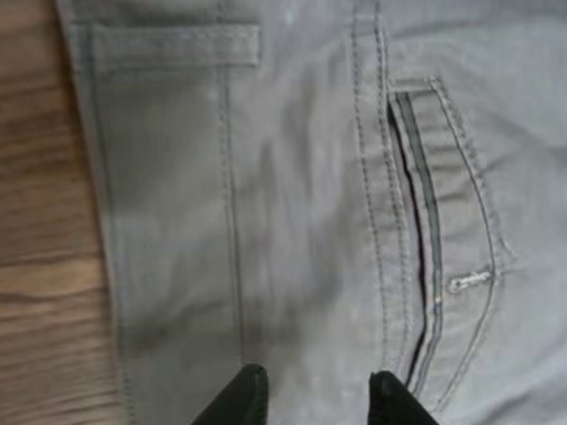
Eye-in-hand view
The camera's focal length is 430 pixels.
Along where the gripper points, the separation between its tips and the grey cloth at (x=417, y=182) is 9.2 cm.
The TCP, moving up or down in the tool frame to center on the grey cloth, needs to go 1.6 cm up.
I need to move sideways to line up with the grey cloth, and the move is 3.9 cm to the right.
